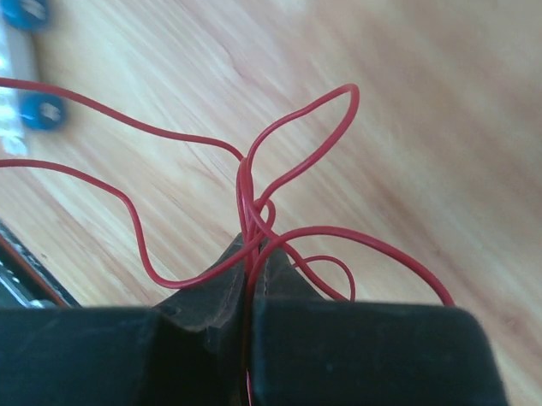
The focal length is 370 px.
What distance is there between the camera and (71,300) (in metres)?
0.321

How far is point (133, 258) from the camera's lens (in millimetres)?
281

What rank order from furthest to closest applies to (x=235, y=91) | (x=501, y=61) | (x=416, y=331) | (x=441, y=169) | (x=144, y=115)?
(x=144, y=115) > (x=235, y=91) > (x=441, y=169) > (x=501, y=61) > (x=416, y=331)

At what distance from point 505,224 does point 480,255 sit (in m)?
0.020

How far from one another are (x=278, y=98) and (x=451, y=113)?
0.292ft

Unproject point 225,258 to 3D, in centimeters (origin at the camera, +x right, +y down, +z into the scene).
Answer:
(-1.4, 1.8, 11.6)

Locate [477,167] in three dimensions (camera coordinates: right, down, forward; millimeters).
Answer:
(103, -17, 182)

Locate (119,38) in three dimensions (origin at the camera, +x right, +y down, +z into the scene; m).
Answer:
(-0.095, -0.103, 0.227)

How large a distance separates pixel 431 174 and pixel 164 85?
164 mm

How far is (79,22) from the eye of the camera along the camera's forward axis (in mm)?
233

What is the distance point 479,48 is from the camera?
16.7cm

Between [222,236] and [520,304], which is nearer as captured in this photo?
[520,304]

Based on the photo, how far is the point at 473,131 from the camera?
0.178 meters

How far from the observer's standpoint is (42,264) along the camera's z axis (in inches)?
12.59

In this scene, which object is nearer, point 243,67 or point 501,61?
point 501,61

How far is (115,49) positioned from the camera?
0.230 m

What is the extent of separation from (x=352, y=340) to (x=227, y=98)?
0.200m

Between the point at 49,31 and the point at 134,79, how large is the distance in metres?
0.072

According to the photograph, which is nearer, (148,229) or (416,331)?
(416,331)

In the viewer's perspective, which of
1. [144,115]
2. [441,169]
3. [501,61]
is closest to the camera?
[501,61]

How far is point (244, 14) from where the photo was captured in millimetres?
197

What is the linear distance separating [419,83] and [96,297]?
290 millimetres

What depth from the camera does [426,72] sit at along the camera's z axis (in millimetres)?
177
